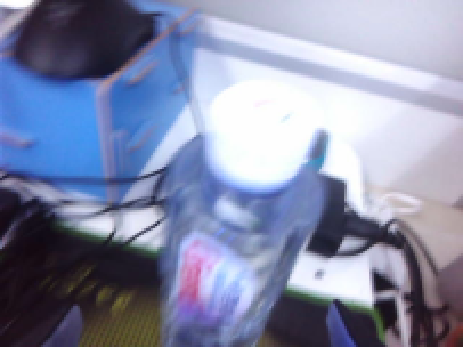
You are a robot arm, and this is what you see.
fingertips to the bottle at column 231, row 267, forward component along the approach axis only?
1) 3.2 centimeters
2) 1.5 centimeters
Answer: 2
